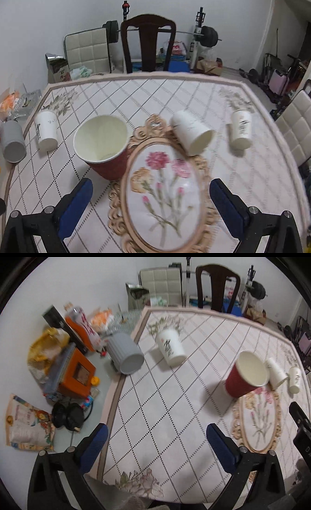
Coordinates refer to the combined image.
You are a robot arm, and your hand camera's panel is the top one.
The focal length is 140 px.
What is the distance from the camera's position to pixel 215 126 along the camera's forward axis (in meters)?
0.363

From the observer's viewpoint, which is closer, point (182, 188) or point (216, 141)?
point (182, 188)

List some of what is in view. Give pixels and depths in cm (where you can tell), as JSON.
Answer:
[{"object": "plain cup", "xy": [192, 133], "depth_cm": 26.5}, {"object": "white cup", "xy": [47, 129], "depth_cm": 25.9}, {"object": "red cup", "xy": [103, 149]}, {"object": "table", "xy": [266, 190], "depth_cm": 24.4}, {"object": "grey cup", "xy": [13, 140]}, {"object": "flower medallion", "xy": [163, 201], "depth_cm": 23.3}]

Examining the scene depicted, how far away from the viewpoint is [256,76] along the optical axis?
2.123m

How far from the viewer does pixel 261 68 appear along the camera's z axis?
7.174 ft

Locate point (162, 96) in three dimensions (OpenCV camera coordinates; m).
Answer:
(0.023, -0.091, 0.430)

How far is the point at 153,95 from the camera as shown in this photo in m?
0.432

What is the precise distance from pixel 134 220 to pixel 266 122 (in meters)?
0.519

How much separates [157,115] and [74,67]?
1.109m

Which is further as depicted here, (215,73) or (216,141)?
(215,73)

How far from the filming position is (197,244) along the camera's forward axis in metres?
0.178

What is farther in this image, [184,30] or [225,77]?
[225,77]

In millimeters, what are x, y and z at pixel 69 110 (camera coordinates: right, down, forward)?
(-262, -54, 374)

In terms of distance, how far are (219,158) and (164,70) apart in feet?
3.347

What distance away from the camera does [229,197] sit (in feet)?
0.259

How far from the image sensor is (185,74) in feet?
1.757

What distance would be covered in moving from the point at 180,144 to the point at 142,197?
0.479 ft

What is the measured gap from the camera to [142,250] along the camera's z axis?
0.168 meters
